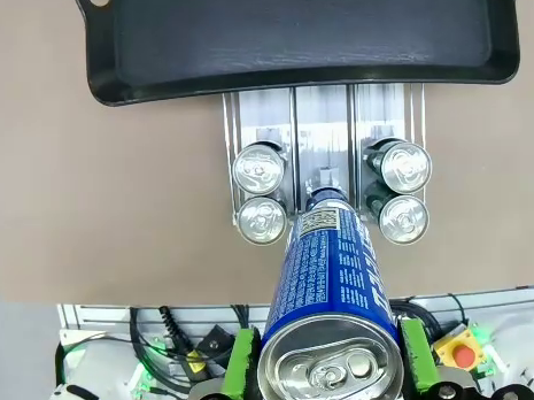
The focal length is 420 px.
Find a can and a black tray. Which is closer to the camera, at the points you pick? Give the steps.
Can: pixel (402, 162), depth ≈ 39.9 cm
Black tray: pixel (190, 24), depth ≈ 33.5 cm
Compare the depths: 33.5 < 39.9
Closer: black tray
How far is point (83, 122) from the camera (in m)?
0.526
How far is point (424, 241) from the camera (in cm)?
56.6
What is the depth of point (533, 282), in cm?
58.1
